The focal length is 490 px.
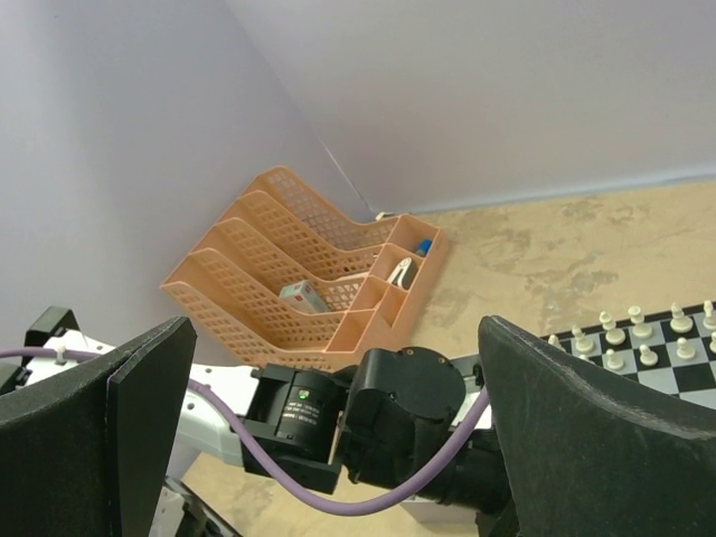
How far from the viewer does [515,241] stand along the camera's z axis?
0.820 meters

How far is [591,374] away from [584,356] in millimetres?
497

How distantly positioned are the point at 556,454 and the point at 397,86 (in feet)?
2.864

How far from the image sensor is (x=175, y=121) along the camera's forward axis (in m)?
0.891

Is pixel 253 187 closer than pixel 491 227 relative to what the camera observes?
No

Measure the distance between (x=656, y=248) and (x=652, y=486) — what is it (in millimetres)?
675

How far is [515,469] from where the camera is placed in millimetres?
120

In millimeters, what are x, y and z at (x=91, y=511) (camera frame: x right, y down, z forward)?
(-49, 45, 86)

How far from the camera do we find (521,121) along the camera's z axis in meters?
0.806

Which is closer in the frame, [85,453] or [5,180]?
[85,453]

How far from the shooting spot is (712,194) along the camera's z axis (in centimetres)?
65.7

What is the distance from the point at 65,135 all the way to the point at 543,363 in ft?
2.867

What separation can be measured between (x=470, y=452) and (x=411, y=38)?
2.229ft

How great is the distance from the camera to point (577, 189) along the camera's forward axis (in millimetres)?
842

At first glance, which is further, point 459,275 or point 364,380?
point 459,275

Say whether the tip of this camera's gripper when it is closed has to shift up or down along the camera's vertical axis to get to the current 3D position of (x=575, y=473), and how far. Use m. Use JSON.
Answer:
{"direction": "down", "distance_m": 0.020}

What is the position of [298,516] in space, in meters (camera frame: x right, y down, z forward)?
(-0.082, 0.338, 0.652)

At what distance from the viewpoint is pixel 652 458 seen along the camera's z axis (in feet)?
0.222

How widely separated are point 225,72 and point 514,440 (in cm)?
99.1

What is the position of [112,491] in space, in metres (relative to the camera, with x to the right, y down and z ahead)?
(-0.049, 0.045, 0.094)

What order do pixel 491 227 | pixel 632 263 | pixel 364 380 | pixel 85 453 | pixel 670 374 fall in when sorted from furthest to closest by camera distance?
pixel 491 227
pixel 632 263
pixel 670 374
pixel 364 380
pixel 85 453

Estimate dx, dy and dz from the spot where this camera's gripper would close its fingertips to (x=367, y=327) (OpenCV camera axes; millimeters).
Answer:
(21, 70, 574)

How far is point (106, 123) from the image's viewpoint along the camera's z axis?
81.2cm

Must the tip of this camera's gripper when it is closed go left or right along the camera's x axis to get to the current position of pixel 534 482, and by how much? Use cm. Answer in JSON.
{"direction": "right", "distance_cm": 4.6}

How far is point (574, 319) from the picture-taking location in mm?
634

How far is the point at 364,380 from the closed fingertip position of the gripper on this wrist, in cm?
17.1

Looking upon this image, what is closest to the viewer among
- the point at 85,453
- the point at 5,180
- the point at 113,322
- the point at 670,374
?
the point at 85,453
